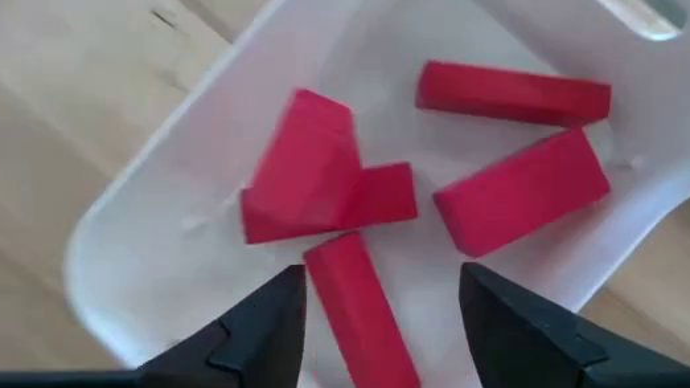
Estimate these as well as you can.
If the robot grabbed the red block at column 340, row 265 when it meant to grab the red bar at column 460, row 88, did it err to the left or right?
Answer: Left.
Trading the positions of the red block at column 340, row 265 and the red bar, which of them, the red block at column 340, row 265 or the red bar, moves to the left?
Answer: The red bar.
